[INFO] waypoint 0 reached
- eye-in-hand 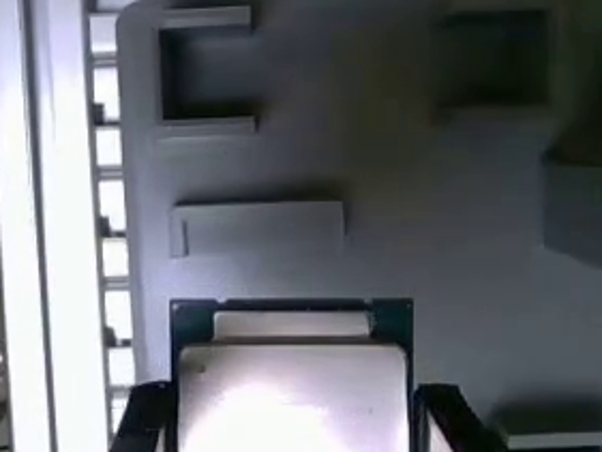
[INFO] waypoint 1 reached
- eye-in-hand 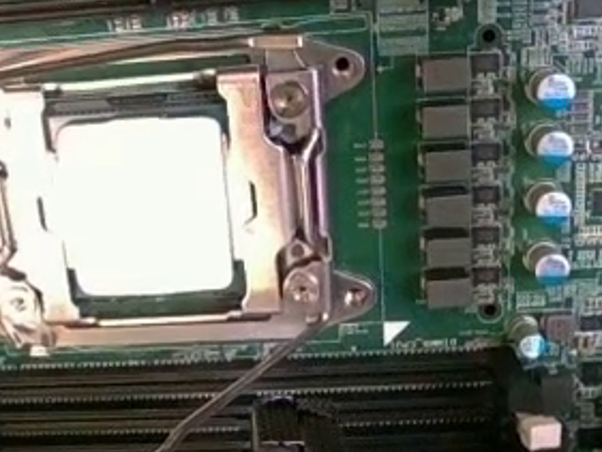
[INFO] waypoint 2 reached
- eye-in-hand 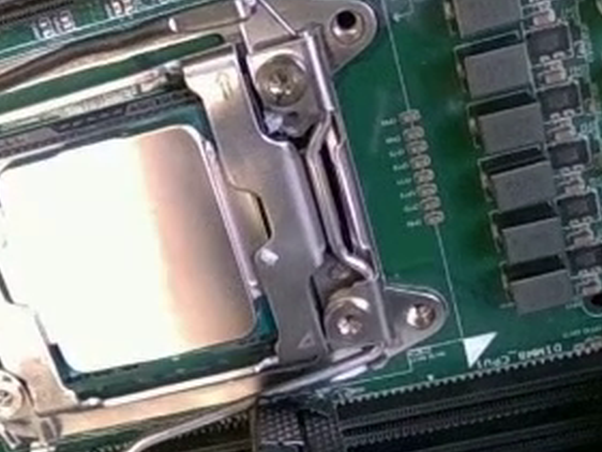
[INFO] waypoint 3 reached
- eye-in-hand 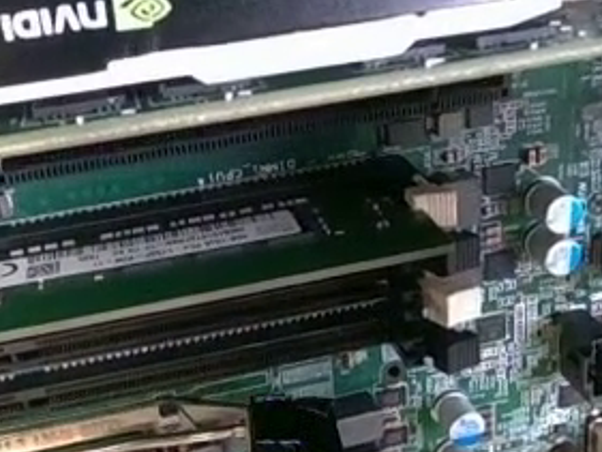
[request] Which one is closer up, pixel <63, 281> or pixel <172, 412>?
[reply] Of pixel <63, 281> and pixel <172, 412>, the one in front from the camera's view is pixel <63, 281>.
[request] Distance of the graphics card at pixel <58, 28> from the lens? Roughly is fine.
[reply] The distance from the camera to the graphics card at pixel <58, 28> comes out to 67 millimeters.
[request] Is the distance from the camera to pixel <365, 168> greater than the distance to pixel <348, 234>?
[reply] yes
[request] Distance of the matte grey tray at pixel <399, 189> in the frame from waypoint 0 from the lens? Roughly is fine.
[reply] The scene depth at the matte grey tray at pixel <399, 189> in the frame from waypoint 0 is 292 millimeters.
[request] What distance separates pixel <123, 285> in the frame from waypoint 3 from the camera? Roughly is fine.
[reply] The depth of pixel <123, 285> in the frame from waypoint 3 is 126 millimeters.
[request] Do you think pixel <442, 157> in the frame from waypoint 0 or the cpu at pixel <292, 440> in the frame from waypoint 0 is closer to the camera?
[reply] Comparing how far pixel <442, 157> in the frame from waypoint 0 and the cpu at pixel <292, 440> in the frame from waypoint 0 are from the camera, the nearer is the cpu at pixel <292, 440> in the frame from waypoint 0.
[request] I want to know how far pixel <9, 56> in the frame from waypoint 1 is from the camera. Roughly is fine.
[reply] From where the picture was taken, pixel <9, 56> in the frame from waypoint 1 is about 188 millimeters away.
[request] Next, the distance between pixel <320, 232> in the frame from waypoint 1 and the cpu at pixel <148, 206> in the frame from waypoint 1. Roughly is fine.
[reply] Measured point to point, pixel <320, 232> in the frame from waypoint 1 and the cpu at pixel <148, 206> in the frame from waypoint 1 are 40 millimeters apart.
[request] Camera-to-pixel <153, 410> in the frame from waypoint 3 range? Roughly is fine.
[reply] The distance between the lens and pixel <153, 410> in the frame from waypoint 3 is 166 millimeters.
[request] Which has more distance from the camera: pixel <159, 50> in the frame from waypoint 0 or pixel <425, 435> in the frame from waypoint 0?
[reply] Of pixel <425, 435> in the frame from waypoint 0 and pixel <159, 50> in the frame from waypoint 0, the one sitting further away is pixel <159, 50> in the frame from waypoint 0.
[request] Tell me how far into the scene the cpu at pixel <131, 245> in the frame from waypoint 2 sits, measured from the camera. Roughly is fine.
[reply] The z-distance from the camera to the cpu at pixel <131, 245> in the frame from waypoint 2 is 148 millimeters.
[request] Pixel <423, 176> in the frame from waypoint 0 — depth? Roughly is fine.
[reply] Relative to the camera, pixel <423, 176> in the frame from waypoint 0 sits at a depth of 292 millimeters.
